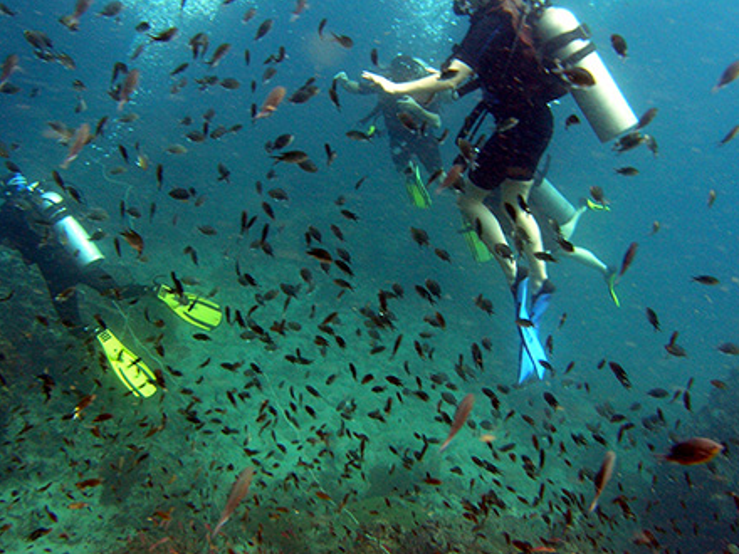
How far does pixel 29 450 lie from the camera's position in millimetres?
6585

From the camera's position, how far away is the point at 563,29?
11.5ft

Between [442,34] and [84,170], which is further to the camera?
[442,34]

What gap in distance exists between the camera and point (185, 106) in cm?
4264

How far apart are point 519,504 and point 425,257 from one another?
11886mm

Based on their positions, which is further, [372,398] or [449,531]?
[372,398]

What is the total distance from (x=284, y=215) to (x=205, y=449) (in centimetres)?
1441

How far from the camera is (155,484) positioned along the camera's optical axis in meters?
6.34

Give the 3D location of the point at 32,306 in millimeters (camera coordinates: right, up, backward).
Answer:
(-7010, -559, -8984)

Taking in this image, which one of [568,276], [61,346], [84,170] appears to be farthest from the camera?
[568,276]

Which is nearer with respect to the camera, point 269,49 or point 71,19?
point 71,19

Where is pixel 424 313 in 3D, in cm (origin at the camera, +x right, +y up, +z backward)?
(207, -125, -1563)

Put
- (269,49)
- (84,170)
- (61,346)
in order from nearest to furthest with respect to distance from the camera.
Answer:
(61,346)
(84,170)
(269,49)

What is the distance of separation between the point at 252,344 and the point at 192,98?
43.7 m

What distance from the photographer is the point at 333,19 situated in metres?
50.5

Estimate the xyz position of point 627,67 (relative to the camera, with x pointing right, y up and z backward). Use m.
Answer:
(31.88, 25.89, -48.63)

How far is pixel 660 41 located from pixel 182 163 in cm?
5506

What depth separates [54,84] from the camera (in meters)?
43.4

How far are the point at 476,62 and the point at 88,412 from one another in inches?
301

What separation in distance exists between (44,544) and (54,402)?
2.49m

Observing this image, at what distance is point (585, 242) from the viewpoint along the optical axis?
158 ft

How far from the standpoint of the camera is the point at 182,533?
5348 millimetres

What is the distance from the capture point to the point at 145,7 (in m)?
36.8
